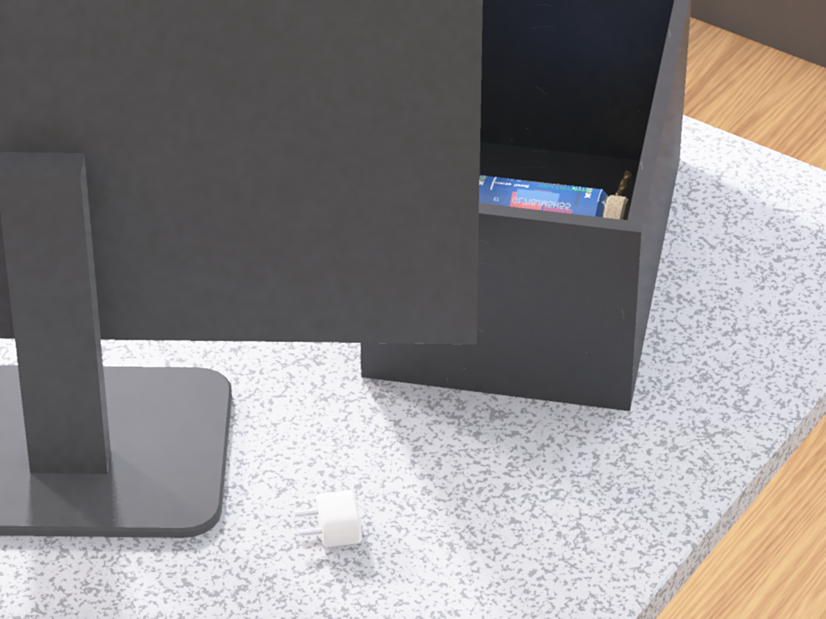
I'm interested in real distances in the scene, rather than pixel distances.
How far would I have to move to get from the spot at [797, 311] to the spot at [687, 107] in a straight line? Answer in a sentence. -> Measured in 3D, the distance from the spot at [797, 311] to the spot at [687, 107] is 5 ft.
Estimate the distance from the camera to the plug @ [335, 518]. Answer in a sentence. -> Along the camera's viewing axis, the plug @ [335, 518] is 7 ft out.
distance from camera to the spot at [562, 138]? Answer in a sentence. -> The estimated depth of the spot at [562, 138] from the camera is 8 ft.
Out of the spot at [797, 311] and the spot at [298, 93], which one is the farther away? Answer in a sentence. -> Comparing the spot at [298, 93] and the spot at [797, 311], the more distant object is the spot at [797, 311].
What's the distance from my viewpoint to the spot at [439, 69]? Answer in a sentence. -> In camera coordinates, the spot at [439, 69] has a depth of 7 ft.
